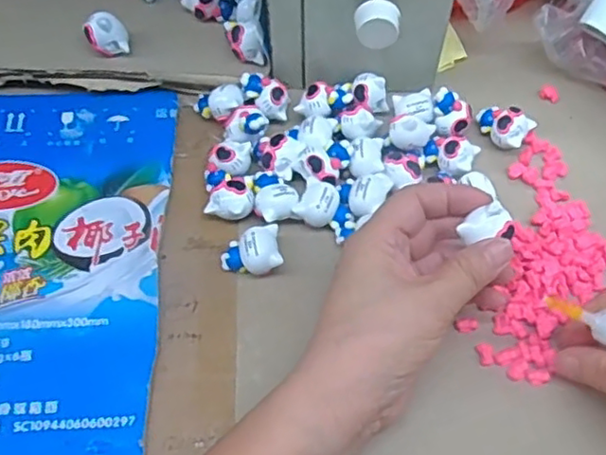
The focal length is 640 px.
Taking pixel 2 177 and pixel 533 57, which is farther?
pixel 533 57

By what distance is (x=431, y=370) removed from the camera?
0.327 m

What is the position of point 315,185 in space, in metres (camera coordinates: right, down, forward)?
(0.007, -0.024, 0.366)

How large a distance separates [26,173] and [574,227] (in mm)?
327

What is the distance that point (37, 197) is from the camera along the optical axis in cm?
38.2

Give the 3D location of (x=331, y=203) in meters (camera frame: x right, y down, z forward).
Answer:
(0.017, -0.014, 0.361)

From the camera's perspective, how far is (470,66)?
0.439 meters

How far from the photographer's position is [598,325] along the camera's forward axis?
0.295 metres

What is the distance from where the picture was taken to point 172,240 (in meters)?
0.369

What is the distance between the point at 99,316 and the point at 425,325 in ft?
0.576

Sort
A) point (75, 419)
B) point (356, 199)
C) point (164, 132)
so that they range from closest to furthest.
point (75, 419) → point (356, 199) → point (164, 132)

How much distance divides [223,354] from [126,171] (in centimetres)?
13.1

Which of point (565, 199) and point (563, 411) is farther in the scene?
point (565, 199)

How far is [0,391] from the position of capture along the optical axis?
1.071ft

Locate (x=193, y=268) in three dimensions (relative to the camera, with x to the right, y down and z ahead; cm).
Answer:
(-6.1, 2.3, 36.0)

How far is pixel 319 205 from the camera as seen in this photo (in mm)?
356

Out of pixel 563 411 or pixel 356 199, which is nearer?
pixel 563 411

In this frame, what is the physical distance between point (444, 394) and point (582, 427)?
0.073 metres

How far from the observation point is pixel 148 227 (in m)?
0.371

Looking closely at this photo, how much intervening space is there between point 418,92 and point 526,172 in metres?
0.084

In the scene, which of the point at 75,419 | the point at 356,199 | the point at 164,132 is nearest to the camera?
the point at 75,419

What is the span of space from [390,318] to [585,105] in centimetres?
24.8

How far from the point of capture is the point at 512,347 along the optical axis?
0.332m
